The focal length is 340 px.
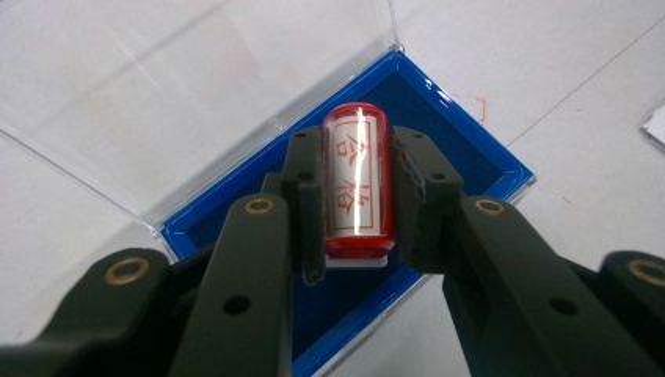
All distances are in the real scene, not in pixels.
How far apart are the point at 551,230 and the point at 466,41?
10.2 centimetres

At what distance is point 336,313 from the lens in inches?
5.03

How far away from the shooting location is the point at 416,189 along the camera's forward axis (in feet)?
0.280

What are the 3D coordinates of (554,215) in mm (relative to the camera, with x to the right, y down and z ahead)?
(97, 12, 149)

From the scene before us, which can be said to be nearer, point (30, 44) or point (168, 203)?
point (168, 203)

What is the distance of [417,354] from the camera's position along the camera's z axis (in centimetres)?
13.6

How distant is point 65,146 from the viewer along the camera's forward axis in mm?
170

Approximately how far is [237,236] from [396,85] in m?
0.113

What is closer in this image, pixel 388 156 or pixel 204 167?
pixel 388 156

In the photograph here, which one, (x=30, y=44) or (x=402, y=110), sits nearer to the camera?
(x=402, y=110)

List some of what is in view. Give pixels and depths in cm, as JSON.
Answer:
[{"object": "red cylindrical stamp", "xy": [356, 184], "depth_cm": 10.0}, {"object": "blue ink pad case", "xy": [471, 153], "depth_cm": 14.3}]

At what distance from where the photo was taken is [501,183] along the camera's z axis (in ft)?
0.454

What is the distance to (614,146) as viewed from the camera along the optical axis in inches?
6.15

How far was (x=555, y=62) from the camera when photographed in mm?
171

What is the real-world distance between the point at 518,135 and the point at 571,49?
58 millimetres

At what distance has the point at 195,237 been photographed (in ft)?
0.456

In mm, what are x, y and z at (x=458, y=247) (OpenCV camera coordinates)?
(29, 14, 79)

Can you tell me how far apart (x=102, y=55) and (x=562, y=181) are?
24.3 cm
